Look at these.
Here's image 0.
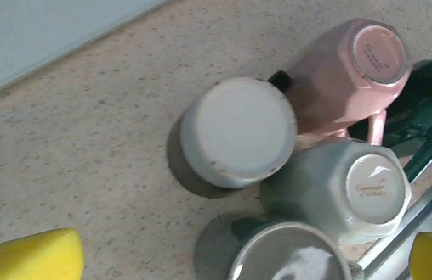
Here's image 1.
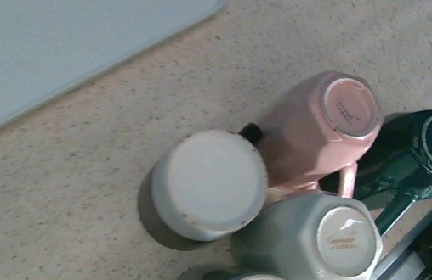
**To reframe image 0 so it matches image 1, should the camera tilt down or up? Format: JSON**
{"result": "up"}

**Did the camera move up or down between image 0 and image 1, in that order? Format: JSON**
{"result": "up"}

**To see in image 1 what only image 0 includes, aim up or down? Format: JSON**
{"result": "down"}

